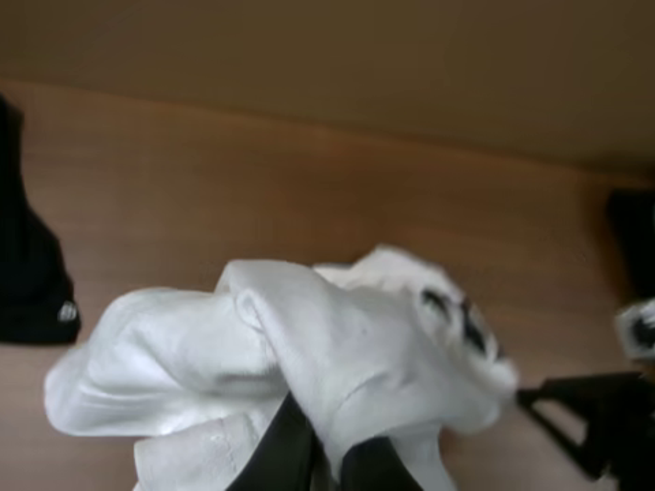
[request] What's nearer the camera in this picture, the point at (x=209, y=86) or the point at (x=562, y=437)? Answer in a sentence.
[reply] Depth-wise, of the point at (x=209, y=86) and the point at (x=562, y=437), the nearer is the point at (x=562, y=437).
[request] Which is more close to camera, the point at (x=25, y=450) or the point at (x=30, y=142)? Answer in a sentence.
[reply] Of the two, the point at (x=25, y=450) and the point at (x=30, y=142), the one nearest the camera is the point at (x=25, y=450).
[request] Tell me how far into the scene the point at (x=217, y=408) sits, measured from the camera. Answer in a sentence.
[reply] From the viewpoint of this photo, the point at (x=217, y=408) is 11.2cm away.
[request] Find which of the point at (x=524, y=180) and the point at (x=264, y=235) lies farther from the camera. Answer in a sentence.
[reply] When the point at (x=524, y=180) and the point at (x=264, y=235) are compared by camera distance, the farther is the point at (x=524, y=180).
